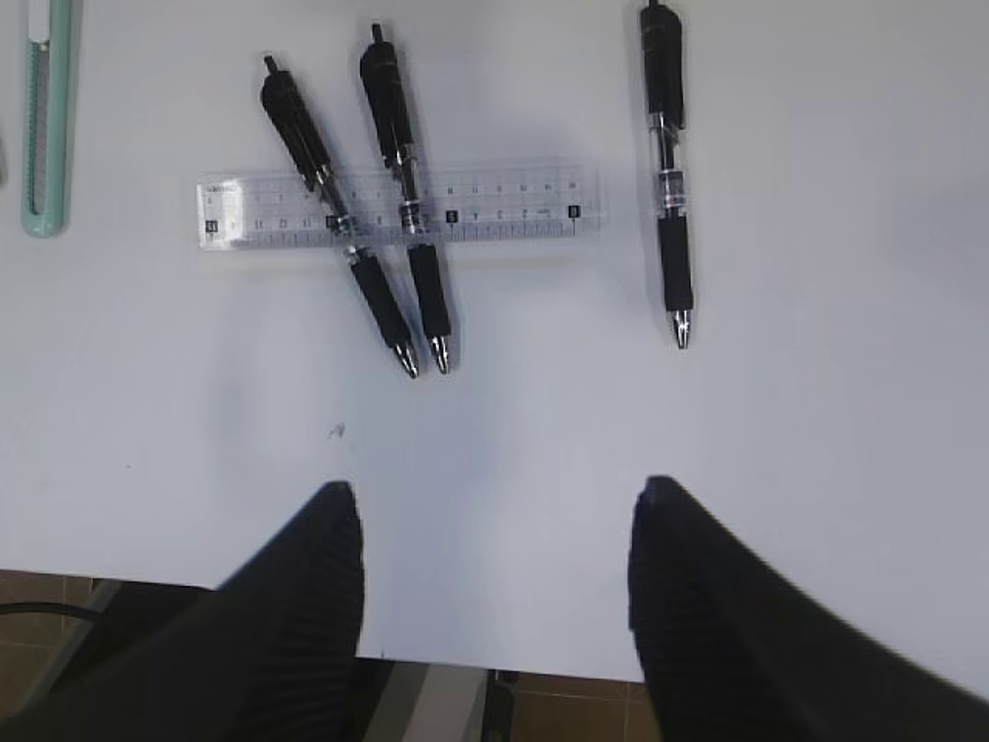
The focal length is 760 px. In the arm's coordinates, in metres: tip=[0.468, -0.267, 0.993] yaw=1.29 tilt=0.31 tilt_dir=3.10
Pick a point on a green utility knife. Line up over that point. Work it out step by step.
Green utility knife: pixel (50, 158)
Where the gripper would land: (517, 342)
Error right in the picture ≈ -0.199 m
Error up in the picture ≈ 0.077 m
Picture right, in the arm's axes = (cos(yaw), sin(yaw)) = (cos(1.29), sin(1.29)) = (0.277, 0.961)
Picture up, in the arm's axes = (-sin(yaw), cos(yaw)) = (-0.961, 0.277)
Move = error right × picture right + error up × picture up = -0.199 × (0.277, 0.961) + 0.077 × (-0.961, 0.277) = (-0.129, -0.170) m
Goal = tip + move = (0.468, -0.267) + (-0.129, -0.170) = (0.339, -0.437) m
Distance to move = √((-0.129)² + (-0.170)²) = 0.213 m
Lined up already (within 0.02 m)? 0.213 ≥ 0.02, so no
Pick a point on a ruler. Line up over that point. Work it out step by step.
Ruler: pixel (527, 201)
Where the gripper would land: (517, 342)
Error right in the picture ≈ 0.004 m
Error up in the picture ≈ 0.058 m
Picture right, in the arm's axes = (cos(yaw), sin(yaw)) = (cos(1.29), sin(1.29)) = (0.277, 0.961)
Picture up, in the arm's axes = (-sin(yaw), cos(yaw)) = (-0.961, 0.277)
Move = error right × picture right + error up × picture up = 0.004 × (0.277, 0.961) + 0.058 × (-0.961, 0.277) = (-0.055, 0.020) m
Goal = tip + move = (0.468, -0.267) + (-0.055, 0.020) = (0.413, -0.247) m
Distance to move = √((-0.055)² + 0.020²) = 0.059 m
Lined up already (within 0.02 m)? 0.059 ≥ 0.02, so no
